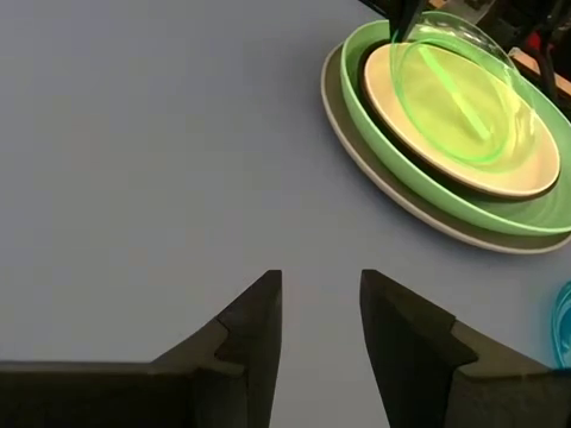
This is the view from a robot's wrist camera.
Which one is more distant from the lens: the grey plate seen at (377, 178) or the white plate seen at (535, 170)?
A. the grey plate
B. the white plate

B. the white plate

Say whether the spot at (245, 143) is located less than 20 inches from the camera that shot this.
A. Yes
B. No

A. Yes

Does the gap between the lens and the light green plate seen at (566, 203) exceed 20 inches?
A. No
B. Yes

A. No

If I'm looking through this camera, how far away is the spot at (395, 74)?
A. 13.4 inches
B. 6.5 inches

A. 13.4 inches

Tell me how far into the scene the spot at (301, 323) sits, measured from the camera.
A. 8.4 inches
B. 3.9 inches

A. 8.4 inches

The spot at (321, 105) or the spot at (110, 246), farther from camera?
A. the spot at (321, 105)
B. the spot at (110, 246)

A. the spot at (321, 105)

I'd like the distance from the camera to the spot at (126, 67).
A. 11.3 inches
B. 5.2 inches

A. 11.3 inches

